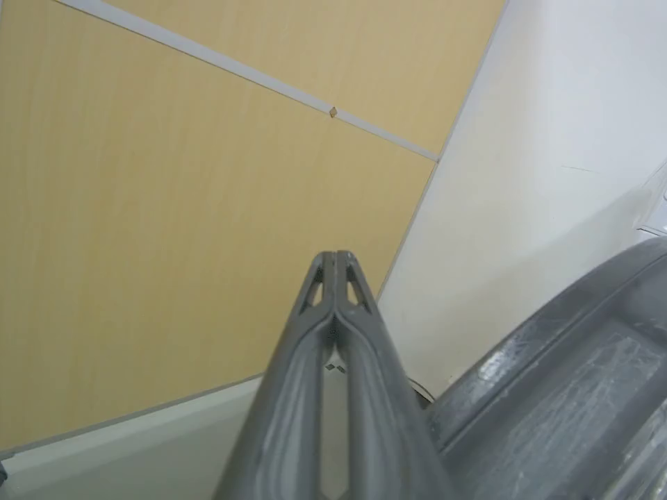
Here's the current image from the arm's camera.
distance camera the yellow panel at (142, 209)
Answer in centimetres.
I'd estimate 50.3 cm.

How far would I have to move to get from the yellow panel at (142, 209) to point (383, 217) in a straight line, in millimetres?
Straight line: 628 mm.

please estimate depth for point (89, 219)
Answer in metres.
0.458 m or so.

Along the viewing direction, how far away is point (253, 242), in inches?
Point (253, 242) sits about 27.0 in away.

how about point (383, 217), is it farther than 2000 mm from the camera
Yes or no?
No

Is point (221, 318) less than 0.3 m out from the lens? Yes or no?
No

